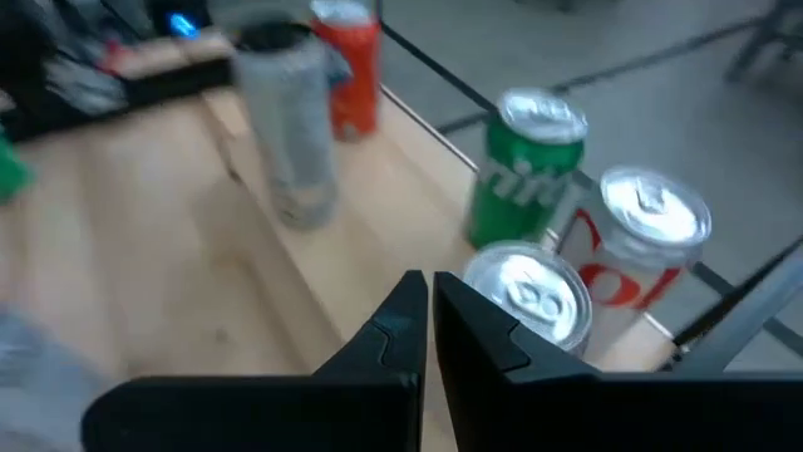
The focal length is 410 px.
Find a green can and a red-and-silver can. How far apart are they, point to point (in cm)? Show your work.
Green can: at (533, 165), depth ≈ 25.1 cm
Red-and-silver can: at (640, 252), depth ≈ 19.8 cm
Gap in the image plane ≈ 6.1 cm
Depth gap = 25.1 - 19.8 = 5.3 cm
Straight-line distance = √(gap in the image plane² + depth gap²) = √(6.1² + 5.3²) = 8.1 cm
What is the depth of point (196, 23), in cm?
174.8
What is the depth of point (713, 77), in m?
2.287
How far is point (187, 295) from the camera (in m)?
0.358
